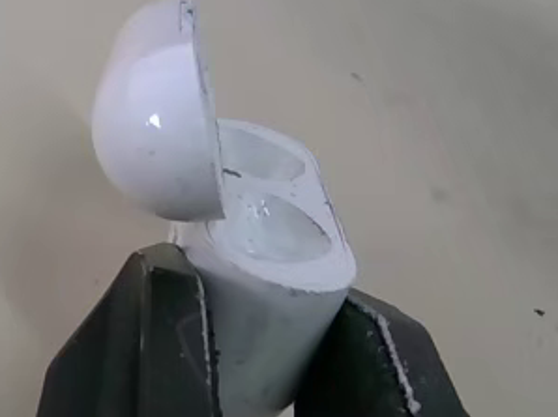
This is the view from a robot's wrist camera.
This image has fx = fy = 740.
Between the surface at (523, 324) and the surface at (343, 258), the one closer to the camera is the surface at (343, 258).
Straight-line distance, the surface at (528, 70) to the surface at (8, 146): 18.0 centimetres.
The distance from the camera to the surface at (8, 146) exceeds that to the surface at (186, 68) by 5.6 centimetres.
